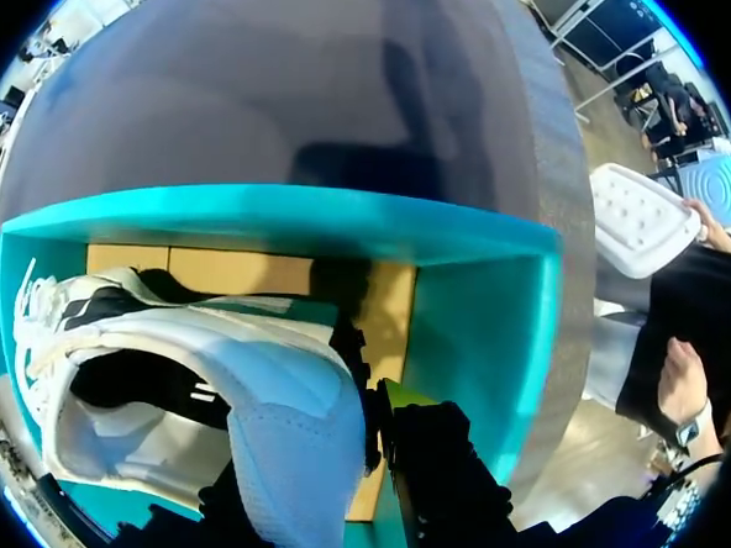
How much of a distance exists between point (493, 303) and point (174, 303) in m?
0.229

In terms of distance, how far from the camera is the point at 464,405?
0.327 ft

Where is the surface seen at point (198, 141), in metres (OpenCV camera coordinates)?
(-0.156, -0.127, 0.186)

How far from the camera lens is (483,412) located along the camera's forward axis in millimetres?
84

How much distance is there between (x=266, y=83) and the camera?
0.193 m

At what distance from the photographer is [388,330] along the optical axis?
0.197m

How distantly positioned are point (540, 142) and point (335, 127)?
0.229 meters

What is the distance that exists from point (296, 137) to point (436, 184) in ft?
0.411

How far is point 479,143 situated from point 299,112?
0.170 m

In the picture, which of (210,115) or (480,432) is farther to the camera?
(210,115)

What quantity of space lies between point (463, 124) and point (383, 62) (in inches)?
4.16

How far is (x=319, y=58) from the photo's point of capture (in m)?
0.198

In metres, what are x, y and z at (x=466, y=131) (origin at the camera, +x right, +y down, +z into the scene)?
(0.098, -0.137, 0.212)

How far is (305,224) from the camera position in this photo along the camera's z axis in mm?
67

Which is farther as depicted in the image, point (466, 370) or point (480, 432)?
point (466, 370)

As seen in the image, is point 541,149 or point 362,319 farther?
point 541,149

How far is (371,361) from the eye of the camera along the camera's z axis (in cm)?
19.5

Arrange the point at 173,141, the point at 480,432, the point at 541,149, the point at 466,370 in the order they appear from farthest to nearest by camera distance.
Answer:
the point at 541,149, the point at 173,141, the point at 466,370, the point at 480,432

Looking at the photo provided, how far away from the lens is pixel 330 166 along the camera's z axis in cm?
19.8

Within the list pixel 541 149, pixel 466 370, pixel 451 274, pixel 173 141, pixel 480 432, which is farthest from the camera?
pixel 541 149

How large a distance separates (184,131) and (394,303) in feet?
0.854

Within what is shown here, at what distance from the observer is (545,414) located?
221mm

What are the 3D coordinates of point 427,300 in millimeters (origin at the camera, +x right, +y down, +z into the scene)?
(41, 17, 169)
